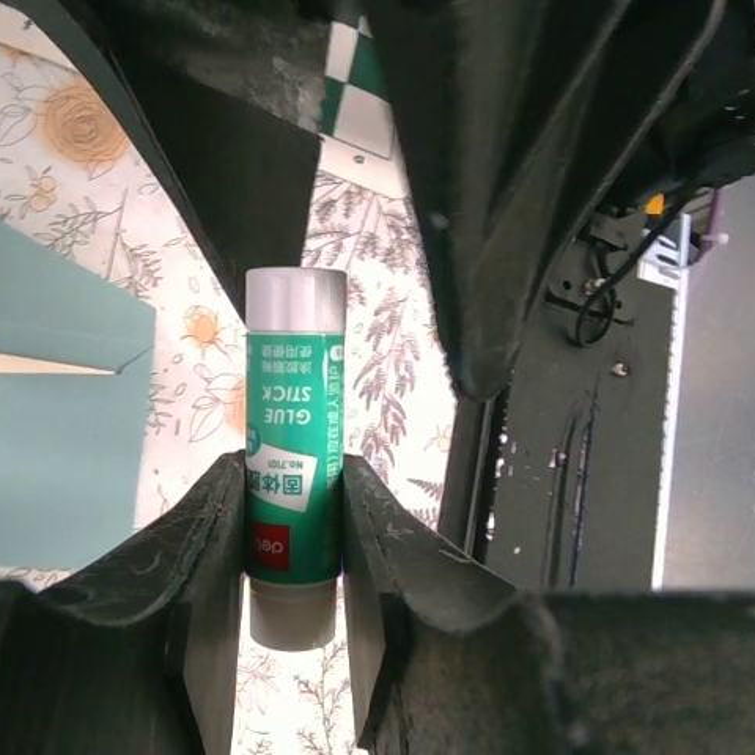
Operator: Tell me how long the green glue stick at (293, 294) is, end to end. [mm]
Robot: My estimate is 73mm.
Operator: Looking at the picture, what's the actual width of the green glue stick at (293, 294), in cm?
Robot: I'd put it at 1.8cm.
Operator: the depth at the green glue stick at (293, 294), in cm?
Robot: The depth is 12.3cm.
